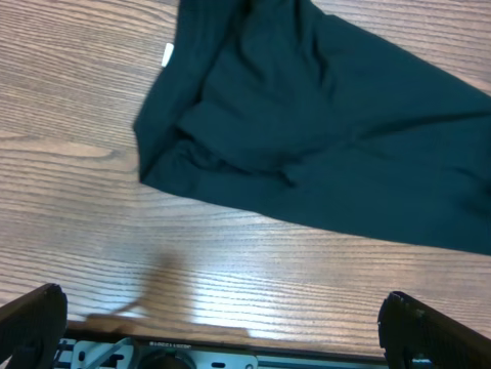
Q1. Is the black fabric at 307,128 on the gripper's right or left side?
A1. With respect to the fingers, the black fabric at 307,128 is located on the right.

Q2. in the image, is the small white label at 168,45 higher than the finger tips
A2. Yes.

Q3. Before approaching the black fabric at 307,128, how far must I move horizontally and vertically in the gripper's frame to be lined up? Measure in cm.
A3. Aligning the claw with the black fabric at 307,128 in the gripper's own frame takes 9.5 centimeters right and 3.8 centimeters down.

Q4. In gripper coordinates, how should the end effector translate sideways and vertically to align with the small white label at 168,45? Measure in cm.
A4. To center the small white label at 168,45 on the tool axis, the gripper moves 6.2 centimeters left and 5.0 centimeters up.

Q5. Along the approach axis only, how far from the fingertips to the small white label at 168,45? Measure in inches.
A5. The approach-axis offset between the TCP and the small white label at 168,45 is 12.4 inches.

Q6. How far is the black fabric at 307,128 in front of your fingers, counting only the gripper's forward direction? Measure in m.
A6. In the pointing direction, the distance still to close between the jaws and the black fabric at 307,128 is 0.304 meters.

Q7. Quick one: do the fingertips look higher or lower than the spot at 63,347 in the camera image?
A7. The fingertips are higher in the camera image.

